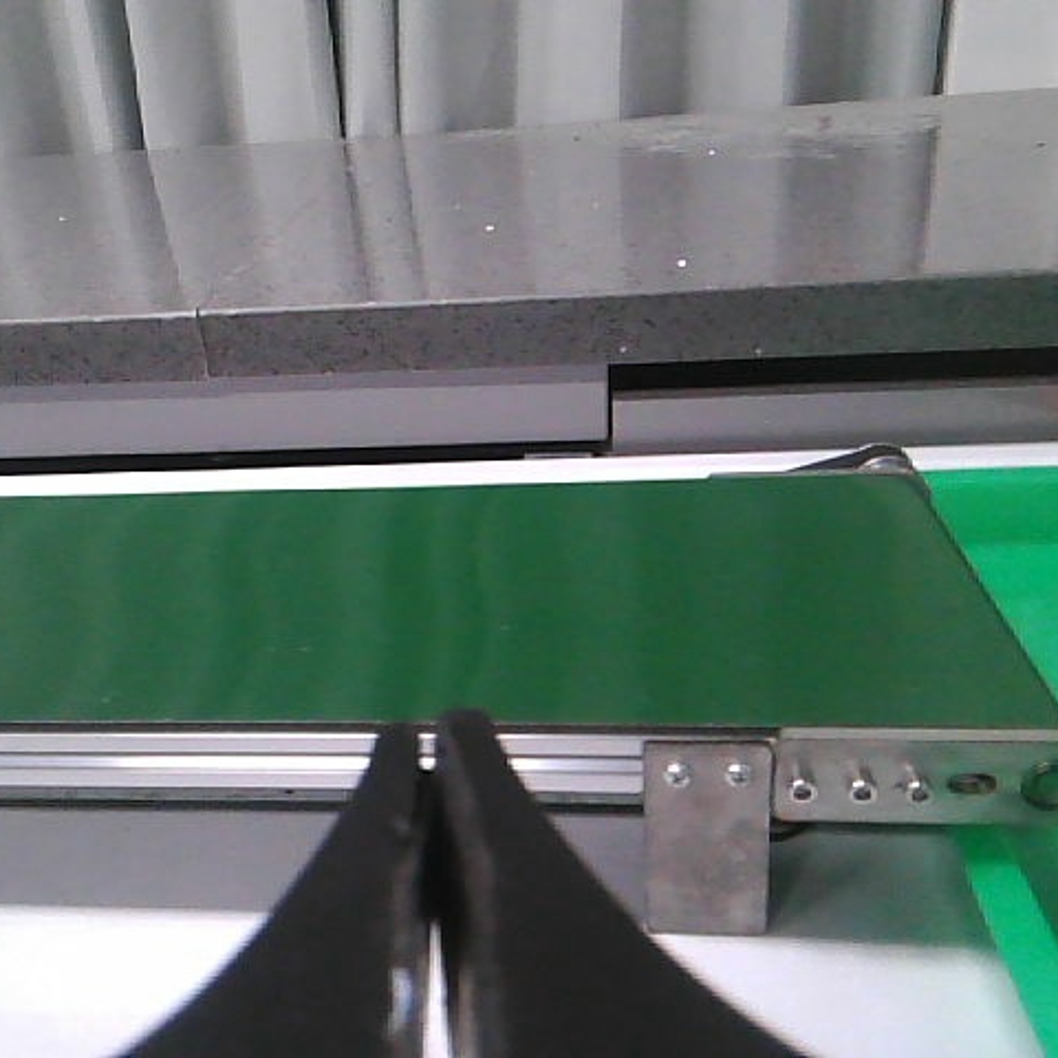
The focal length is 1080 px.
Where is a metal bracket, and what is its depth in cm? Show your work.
Position in the image: (706, 787)
Edge pixels: (646, 837), (768, 837)
Span in the image = 768 - 646 = 122 px
Physical span: about 3.2 cm
Depth = focal length * physical span / span in the image = 1080 * 3.2 / 122 = 28.3 cm
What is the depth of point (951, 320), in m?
0.543
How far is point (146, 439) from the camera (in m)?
0.640
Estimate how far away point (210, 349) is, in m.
0.598
